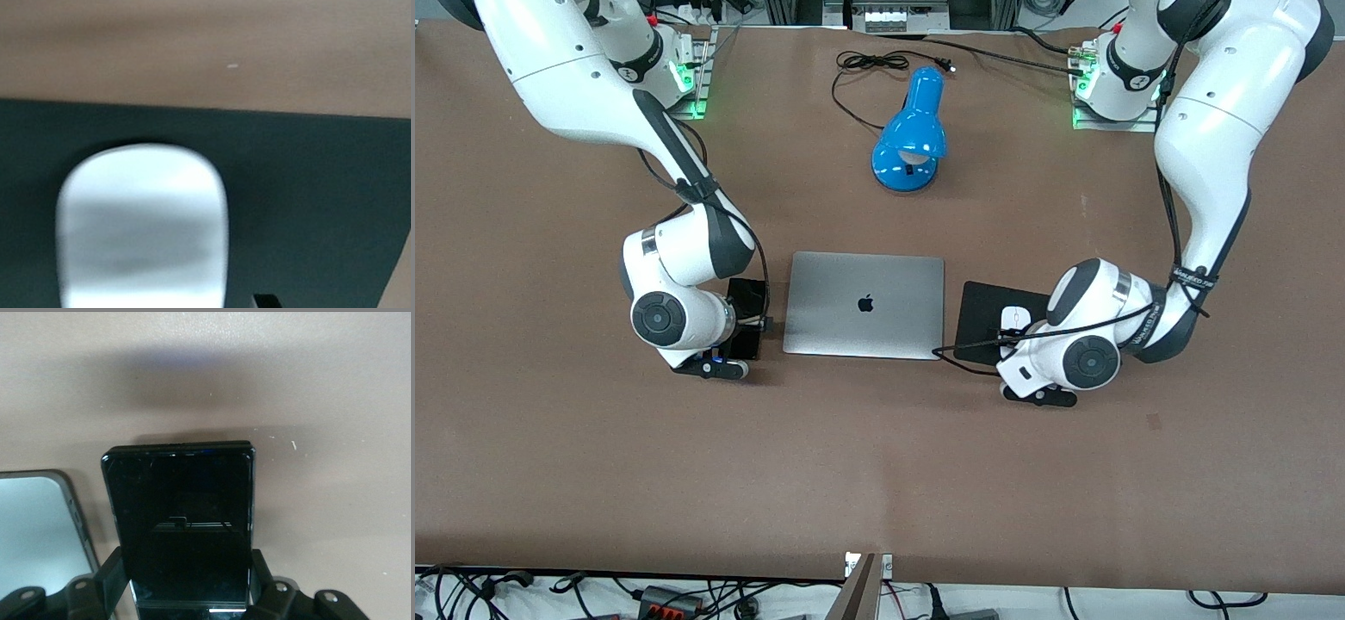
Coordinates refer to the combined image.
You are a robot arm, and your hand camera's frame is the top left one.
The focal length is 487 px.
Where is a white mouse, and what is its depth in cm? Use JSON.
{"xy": [139, 254], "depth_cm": 17.6}
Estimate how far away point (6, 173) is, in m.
0.175
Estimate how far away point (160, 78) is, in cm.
16.3
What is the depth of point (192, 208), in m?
0.169
